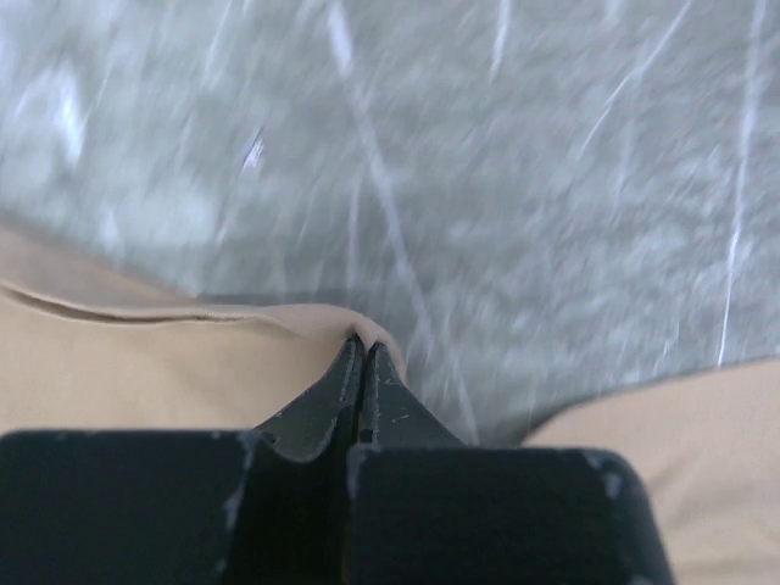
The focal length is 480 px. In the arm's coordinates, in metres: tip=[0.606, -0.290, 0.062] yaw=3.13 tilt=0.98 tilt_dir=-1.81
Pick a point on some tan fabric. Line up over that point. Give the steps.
Tan fabric: pixel (700, 435)
Where the gripper would land: (342, 346)
Error right in the image: about 0.187 m
Error up in the image: about -0.047 m
Image right, in the arm's axes = (cos(yaw), sin(yaw)) = (cos(3.13), sin(3.13)) = (-1.000, 0.012)
Image up, in the arm's axes = (-sin(yaw), cos(yaw)) = (-0.012, -1.000)
Move = error right * image right + error up * image up = 0.187 * (-1.000, 0.012) + (-0.047) * (-0.012, -1.000) = (-0.186, 0.049) m
Goal = tip + move = (0.606, -0.290) + (-0.186, 0.049) = (0.420, -0.241) m
Distance to move = sqrt((-0.186)^2 + 0.049^2) = 0.192 m
Already lined up (within 0.02 m)? 0.192 >= 0.02, so no
